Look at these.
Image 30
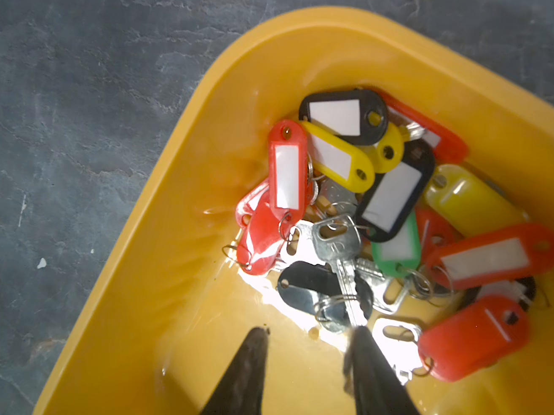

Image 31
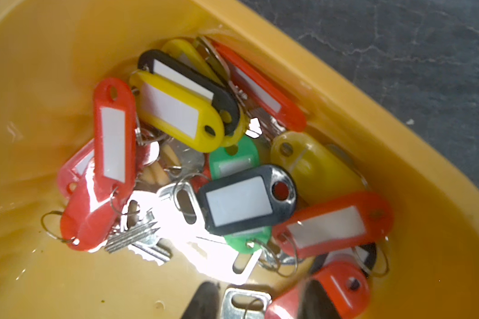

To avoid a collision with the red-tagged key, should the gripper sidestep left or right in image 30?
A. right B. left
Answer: B. left
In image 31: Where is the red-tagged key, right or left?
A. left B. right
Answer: B. right
